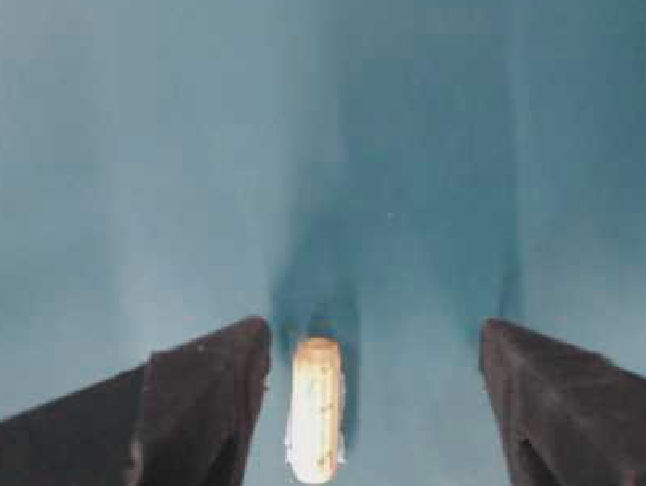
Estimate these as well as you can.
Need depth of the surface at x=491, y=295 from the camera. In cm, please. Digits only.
16.4
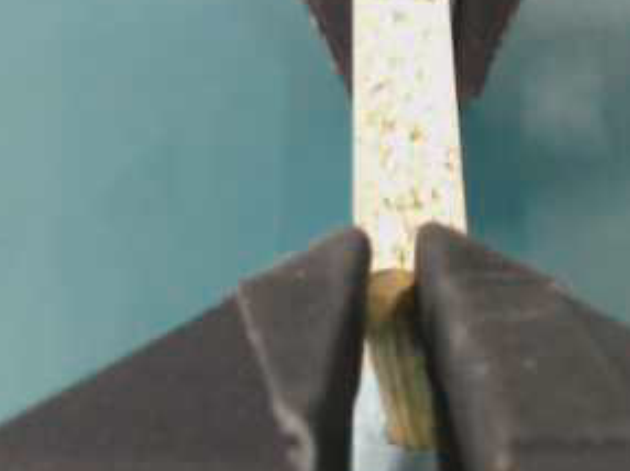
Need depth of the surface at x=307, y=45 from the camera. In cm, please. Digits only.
26.0
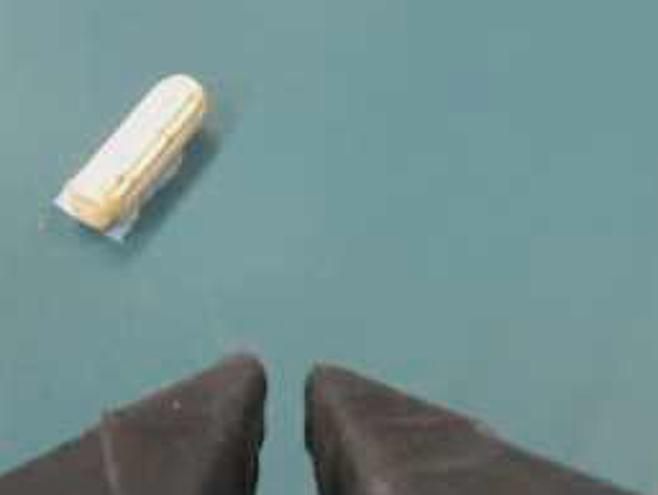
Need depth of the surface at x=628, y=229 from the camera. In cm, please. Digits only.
24.3
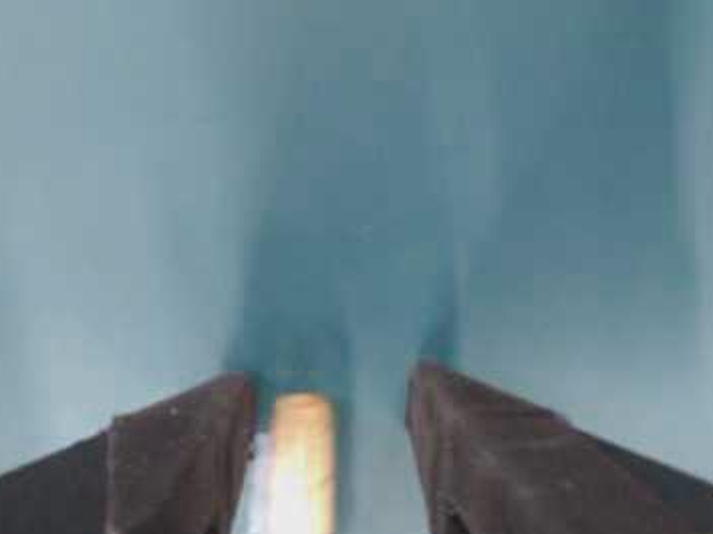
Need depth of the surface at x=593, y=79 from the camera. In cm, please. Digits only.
15.1
